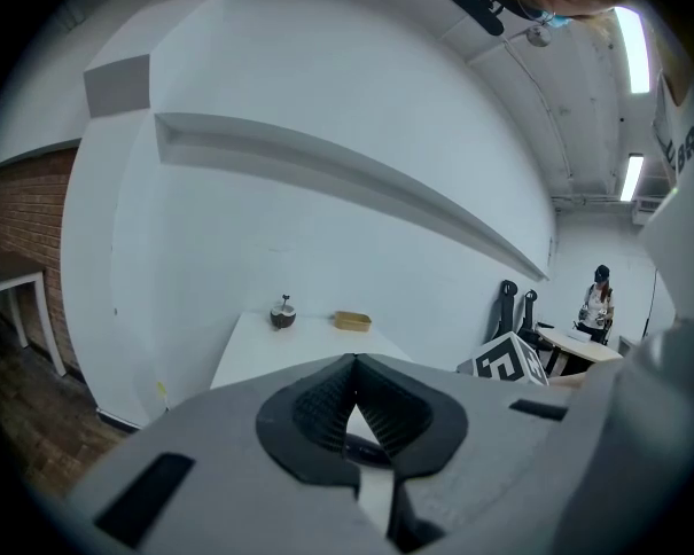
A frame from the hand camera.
> distance camera pixel (376, 287)
I need it in centimetres.
The photo places pixel (376, 287) at a depth of 93.9 centimetres.
> What distance is pixel (288, 178) from the camera at? I need it in centimetres.
Pixel (288, 178) sits 68.1 centimetres from the camera.
> Is pixel (193, 244) farther from the camera than pixel (462, 255), or is it the other way around?
Of the pair pixel (193, 244) and pixel (462, 255), the one farther out is pixel (462, 255).
> Depth reading at pixel (216, 336)? I need it in centimetres.
Pixel (216, 336) appears at a camera distance of 69.0 centimetres.
